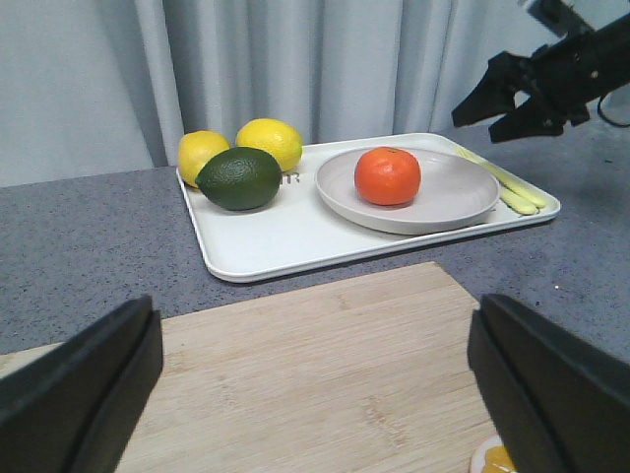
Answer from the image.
How much jaw opening does the orange at pixel (388, 174) require?
a) 2.7 inches
b) 11.7 inches
c) 5.6 inches
a)
So which is further, the wooden cutting board at pixel (345, 374) or the white tray at pixel (291, 236)?
a) the white tray
b) the wooden cutting board
a)
Find the real distance, not the image one, between the wooden cutting board at pixel (345, 374) and the off-white plate at pixel (458, 194).
a) 12.5 inches
b) 24.6 inches
a)
Depth to the off-white plate at pixel (458, 194), please.
a) 21.8 inches
b) 12.8 inches
c) 7.5 inches
a)
